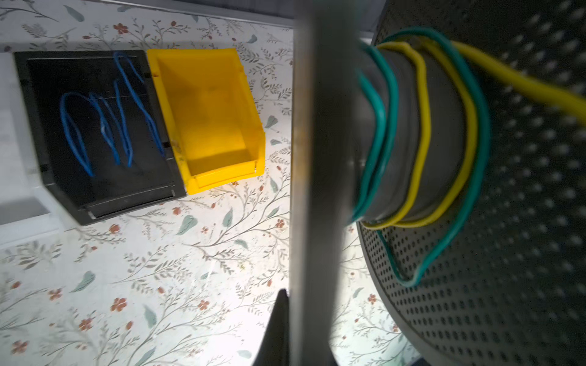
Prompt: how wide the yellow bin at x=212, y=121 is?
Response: Roughly 12.1 cm.

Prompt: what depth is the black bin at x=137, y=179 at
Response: It's roughly 30.1 cm from the lens.

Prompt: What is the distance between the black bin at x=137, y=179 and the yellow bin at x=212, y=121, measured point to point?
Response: Around 14.1 cm.

